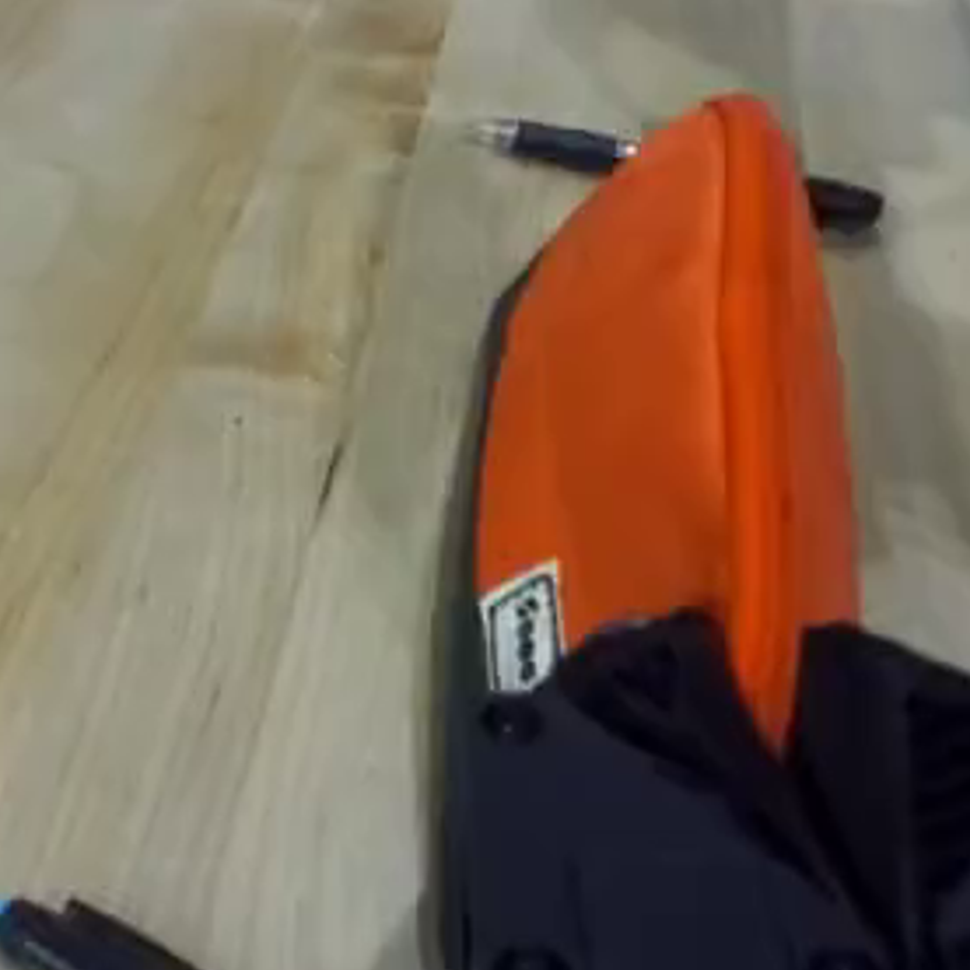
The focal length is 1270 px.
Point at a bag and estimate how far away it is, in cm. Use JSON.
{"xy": [674, 397], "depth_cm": 22.2}
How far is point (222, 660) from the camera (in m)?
0.281
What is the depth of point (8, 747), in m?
0.259
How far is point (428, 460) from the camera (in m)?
0.330
